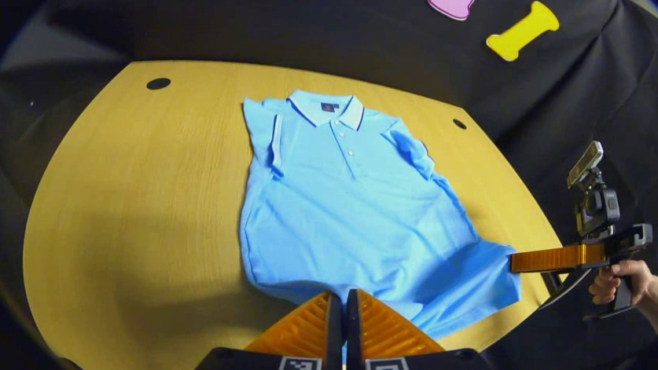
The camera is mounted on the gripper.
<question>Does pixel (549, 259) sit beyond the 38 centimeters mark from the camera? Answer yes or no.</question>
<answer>No</answer>
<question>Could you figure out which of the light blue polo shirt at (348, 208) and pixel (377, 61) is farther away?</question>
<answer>pixel (377, 61)</answer>
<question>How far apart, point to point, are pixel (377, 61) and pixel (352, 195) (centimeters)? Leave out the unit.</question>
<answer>45.7</answer>
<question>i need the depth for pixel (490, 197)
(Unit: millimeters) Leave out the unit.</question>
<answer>490</answer>
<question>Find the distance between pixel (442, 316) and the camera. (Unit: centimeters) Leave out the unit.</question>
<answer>23.2</answer>
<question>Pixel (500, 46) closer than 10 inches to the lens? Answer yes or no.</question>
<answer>No</answer>
